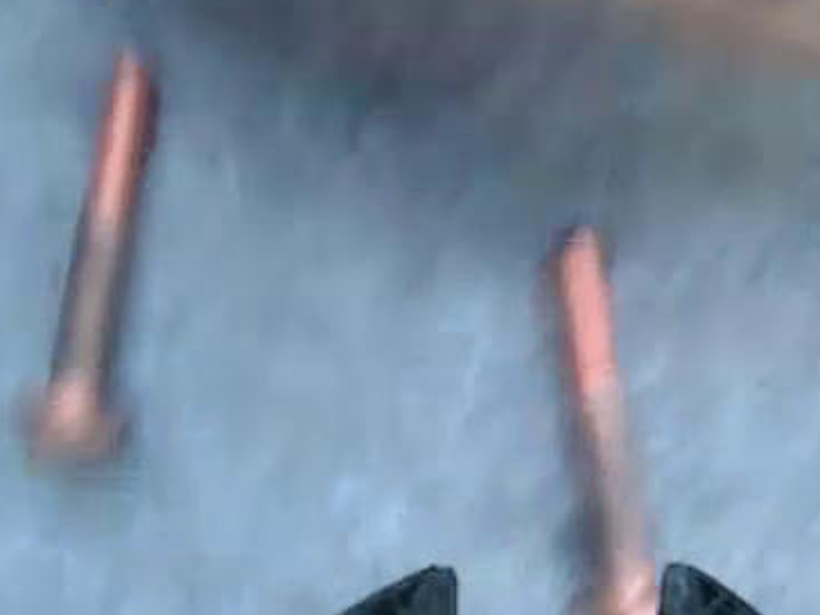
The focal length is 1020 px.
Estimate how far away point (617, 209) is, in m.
0.184
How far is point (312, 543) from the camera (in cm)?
19.6
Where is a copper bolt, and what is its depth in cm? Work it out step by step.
Location: (75, 426)
Opposite edges: (67, 459), (153, 115)
Size in the image = √((153 - 67)² + (459 - 115)²) = 355 px
True size ≈ 6.5 cm
Distance from the camera = focal length × true size / size in the image = 1020 × 6.5 / 355 = 18.7 cm
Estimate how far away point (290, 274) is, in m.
0.191
